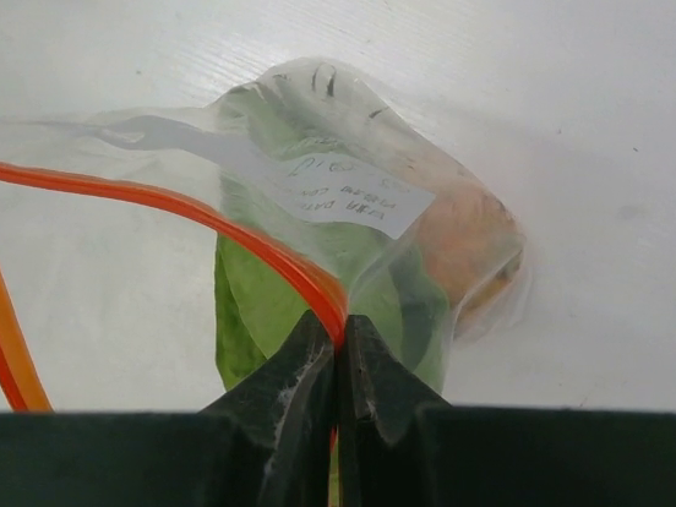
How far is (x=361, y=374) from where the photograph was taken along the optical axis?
0.10 meters

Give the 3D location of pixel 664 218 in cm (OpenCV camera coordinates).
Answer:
(22.1, -2.4, 35.3)

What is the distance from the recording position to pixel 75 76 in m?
0.39

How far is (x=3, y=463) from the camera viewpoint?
0.105 feet

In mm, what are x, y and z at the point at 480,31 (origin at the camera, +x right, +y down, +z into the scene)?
(96, -150, 353)

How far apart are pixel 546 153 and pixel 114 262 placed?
32.3cm

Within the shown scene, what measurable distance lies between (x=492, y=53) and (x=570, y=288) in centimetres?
17.0

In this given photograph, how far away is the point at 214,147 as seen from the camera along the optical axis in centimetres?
35.7

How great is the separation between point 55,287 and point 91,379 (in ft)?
0.25

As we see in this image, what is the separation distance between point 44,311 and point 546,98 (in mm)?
402

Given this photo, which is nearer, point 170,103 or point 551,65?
point 551,65

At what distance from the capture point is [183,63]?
14.85 inches

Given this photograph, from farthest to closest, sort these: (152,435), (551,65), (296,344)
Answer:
(551,65), (296,344), (152,435)

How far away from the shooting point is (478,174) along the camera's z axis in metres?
0.36

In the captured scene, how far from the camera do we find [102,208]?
395mm

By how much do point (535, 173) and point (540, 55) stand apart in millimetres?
78

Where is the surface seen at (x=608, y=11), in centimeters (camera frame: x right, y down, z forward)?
(17.8, -16.0, 34.3)

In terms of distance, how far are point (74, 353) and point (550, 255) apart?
14.32 inches

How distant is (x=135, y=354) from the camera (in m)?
0.41

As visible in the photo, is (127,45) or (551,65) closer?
(551,65)

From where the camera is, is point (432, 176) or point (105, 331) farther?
point (105, 331)

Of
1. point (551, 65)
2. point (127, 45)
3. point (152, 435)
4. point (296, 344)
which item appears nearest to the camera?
point (152, 435)

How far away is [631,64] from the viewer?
345 millimetres
